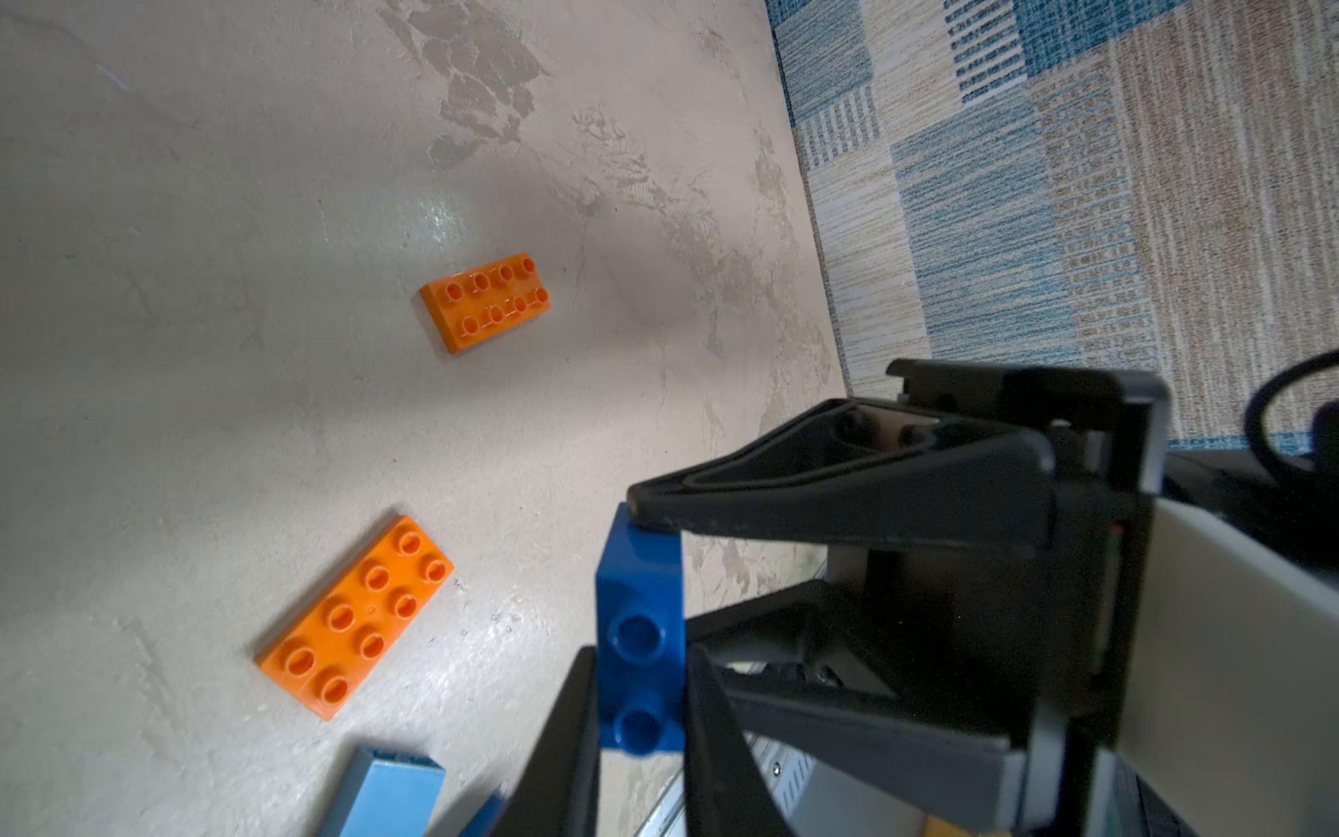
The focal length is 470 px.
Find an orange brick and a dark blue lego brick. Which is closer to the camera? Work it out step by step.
Orange brick: pixel (355, 616), depth ≈ 17.4 cm
Dark blue lego brick: pixel (641, 579), depth ≈ 8.2 cm
Depths: 8.2 < 17.4
Answer: dark blue lego brick
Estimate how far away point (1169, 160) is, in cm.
46.1
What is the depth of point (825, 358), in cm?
59.4
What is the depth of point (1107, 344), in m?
0.513
